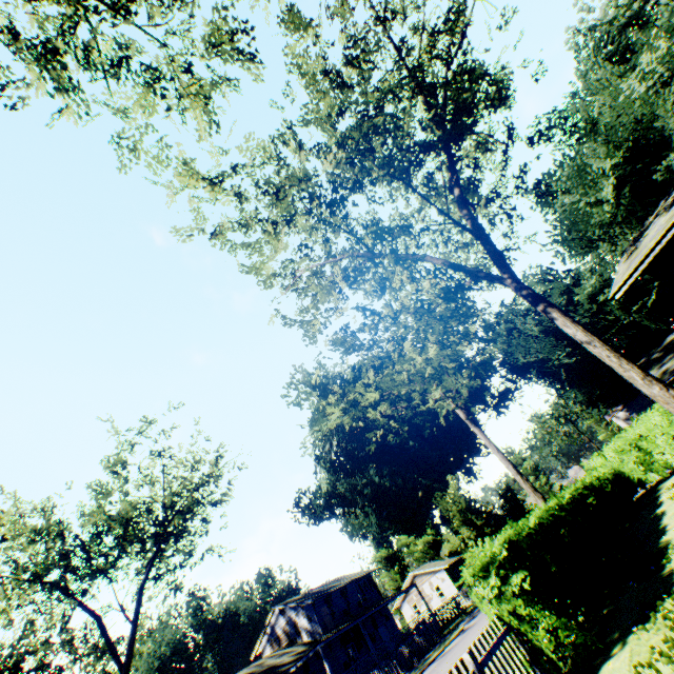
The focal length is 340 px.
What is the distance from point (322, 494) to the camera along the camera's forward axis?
39.3 metres

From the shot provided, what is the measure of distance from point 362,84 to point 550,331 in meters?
45.6

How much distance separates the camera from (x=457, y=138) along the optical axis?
16359mm

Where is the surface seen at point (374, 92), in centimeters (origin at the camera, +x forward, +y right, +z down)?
(1471, 163, -1069)

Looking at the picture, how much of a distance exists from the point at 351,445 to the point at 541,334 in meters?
33.1

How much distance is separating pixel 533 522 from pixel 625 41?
136 ft

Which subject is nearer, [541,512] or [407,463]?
[541,512]

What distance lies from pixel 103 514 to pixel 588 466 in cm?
3703

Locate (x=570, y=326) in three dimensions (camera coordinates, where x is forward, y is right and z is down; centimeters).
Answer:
(1233, 853, -37)

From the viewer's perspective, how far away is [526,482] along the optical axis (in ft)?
75.6

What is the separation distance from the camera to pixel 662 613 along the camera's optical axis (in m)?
5.64

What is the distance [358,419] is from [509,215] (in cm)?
2808

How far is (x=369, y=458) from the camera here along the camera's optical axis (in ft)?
128

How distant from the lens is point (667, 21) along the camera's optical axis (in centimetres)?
1903

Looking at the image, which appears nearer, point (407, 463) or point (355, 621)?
point (355, 621)

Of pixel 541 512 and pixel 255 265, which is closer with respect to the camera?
pixel 541 512

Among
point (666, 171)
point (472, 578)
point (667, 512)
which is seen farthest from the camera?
point (666, 171)

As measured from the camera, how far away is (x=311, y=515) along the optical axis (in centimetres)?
3872

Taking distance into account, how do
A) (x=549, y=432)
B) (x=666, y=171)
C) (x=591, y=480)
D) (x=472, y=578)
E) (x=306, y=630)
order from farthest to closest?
(x=549, y=432)
(x=306, y=630)
(x=666, y=171)
(x=591, y=480)
(x=472, y=578)

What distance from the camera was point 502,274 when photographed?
14.3m

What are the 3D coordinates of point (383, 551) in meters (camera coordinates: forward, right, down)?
(60.91, 8.47, 38.73)

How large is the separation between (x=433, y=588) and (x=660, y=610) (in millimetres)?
53506

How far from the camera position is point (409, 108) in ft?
47.7
